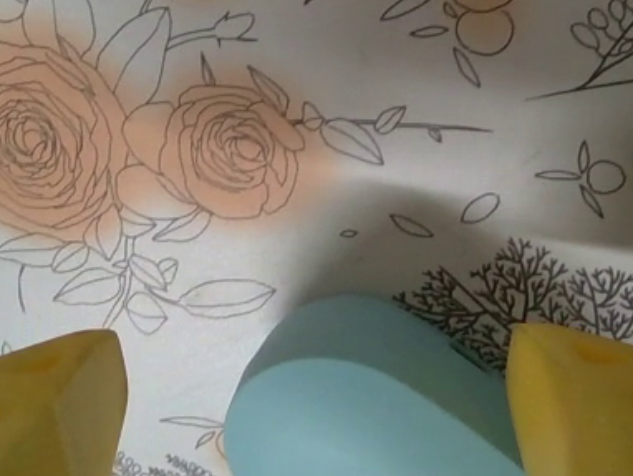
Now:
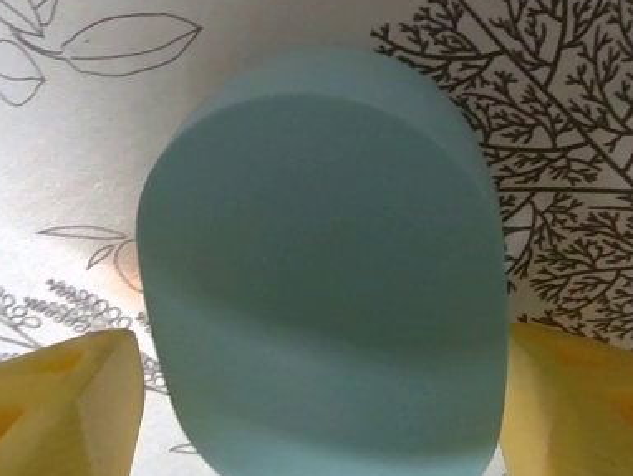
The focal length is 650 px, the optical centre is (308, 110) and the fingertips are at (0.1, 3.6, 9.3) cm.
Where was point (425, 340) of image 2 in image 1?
out of view
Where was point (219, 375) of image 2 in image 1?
out of view
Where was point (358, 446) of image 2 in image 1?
out of view
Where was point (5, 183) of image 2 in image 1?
[137, 385]
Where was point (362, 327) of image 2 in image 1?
out of view
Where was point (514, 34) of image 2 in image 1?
[492, 300]
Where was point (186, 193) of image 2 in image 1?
[267, 421]
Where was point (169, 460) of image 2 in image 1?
out of view
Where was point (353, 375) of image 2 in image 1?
out of view
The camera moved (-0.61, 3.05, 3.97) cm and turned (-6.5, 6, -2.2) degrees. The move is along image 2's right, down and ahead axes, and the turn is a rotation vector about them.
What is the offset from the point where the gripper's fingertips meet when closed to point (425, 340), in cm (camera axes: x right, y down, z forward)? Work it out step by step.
Match in image 1: out of view, so can't triangulate
Depth by eye: about 7.4 cm
Right of the camera = (x - centre x) * depth / focal length = (425 - 308) * 7.4 / 650 = 1.3 cm
Down from the camera = (y - centre y) * depth / focal length = (340 - 110) * 7.4 / 650 = 2.6 cm
From the fingertips = (right, down, depth) - fingertips = (1.3, 2.6, 7.4) - (0.1, 3.6, 9.3) = (1.2, -1.0, -1.9) cm
Between the fingers? maybe
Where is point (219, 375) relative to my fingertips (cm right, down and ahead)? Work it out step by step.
Match in image 1: out of view, so can't triangulate
Depth by eye: about 8.2 cm
Right of the camera = (x - centre x) * depth / focal length = (219 - 308) * 8.2 / 650 = -1.1 cm
Down from the camera = (y - centre y) * depth / focal length = (375 - 110) * 8.2 / 650 = 3.3 cm
From the fingertips = (right, down, depth) - fingertips = (-1.1, 3.3, 8.2) - (0.1, 3.6, 9.3) = (-1.2, -0.3, -1.1) cm
Between the fingers? yes
